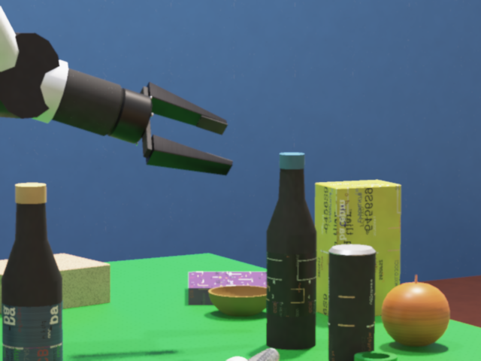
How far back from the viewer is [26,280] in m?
1.559

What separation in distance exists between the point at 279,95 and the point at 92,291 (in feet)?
12.465

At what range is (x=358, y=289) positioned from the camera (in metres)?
1.800

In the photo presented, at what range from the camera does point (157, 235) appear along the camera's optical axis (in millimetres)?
5736

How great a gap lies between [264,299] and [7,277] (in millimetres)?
591

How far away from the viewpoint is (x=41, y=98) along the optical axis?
5.996ft

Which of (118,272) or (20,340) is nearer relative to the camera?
(20,340)

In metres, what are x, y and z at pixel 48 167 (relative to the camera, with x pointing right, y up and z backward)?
(-0.657, 0.045, -5.496)

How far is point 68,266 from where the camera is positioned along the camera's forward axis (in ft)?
7.152

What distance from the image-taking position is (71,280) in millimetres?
2164

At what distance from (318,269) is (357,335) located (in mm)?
335

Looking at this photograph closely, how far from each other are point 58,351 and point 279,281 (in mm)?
394

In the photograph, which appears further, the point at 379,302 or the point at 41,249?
the point at 379,302

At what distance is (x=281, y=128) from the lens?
5957 millimetres

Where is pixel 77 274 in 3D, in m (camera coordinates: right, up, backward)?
(-0.220, -0.126, -2.169)

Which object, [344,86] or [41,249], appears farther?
[344,86]

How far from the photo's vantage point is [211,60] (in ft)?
18.962
